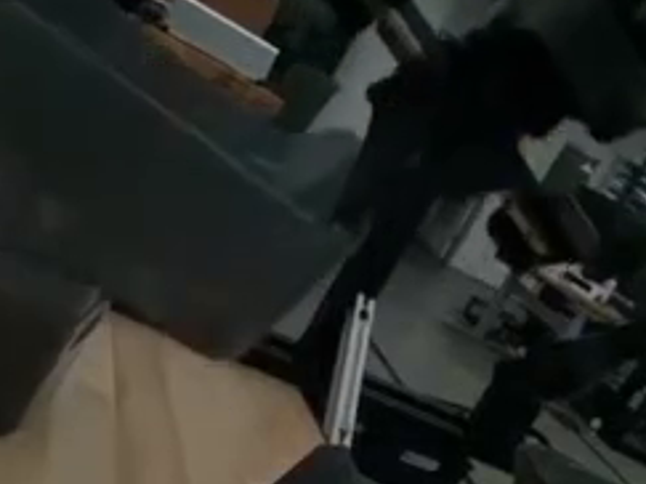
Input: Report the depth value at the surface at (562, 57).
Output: 38.4 cm
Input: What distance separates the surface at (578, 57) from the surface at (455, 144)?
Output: 6.6 cm
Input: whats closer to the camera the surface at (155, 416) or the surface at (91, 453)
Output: the surface at (91, 453)
